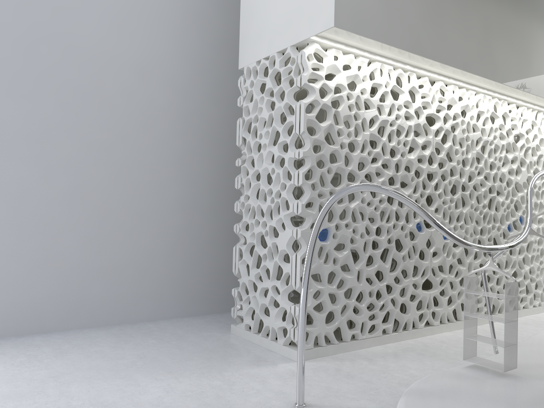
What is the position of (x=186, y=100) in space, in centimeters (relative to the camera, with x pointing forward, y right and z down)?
(630, -115, -138)

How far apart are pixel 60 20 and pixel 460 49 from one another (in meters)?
4.58

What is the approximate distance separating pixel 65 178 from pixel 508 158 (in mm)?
5892

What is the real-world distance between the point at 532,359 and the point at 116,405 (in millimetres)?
3588

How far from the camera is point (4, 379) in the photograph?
12.6 ft

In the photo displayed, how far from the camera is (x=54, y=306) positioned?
5359 mm

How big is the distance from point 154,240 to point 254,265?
1.56m

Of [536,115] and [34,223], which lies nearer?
[34,223]

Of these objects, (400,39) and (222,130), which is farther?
(222,130)

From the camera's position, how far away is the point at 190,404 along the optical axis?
3.45m

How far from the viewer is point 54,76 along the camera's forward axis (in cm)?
537

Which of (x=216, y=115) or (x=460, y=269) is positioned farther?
(x=216, y=115)

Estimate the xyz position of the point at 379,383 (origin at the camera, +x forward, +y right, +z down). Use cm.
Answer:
(399, 91, 152)

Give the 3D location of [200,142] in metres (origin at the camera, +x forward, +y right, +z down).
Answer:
(6.42, -0.98, -0.84)

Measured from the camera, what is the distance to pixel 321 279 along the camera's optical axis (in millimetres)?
4733

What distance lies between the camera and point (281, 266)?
476 centimetres

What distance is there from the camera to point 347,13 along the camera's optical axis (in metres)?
4.33

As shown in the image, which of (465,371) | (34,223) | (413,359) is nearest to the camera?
(465,371)

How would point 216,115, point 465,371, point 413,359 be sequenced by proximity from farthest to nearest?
point 216,115, point 413,359, point 465,371

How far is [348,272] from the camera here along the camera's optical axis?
195 inches

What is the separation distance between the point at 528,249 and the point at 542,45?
295 centimetres

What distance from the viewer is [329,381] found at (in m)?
3.99

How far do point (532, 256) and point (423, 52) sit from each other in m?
4.03
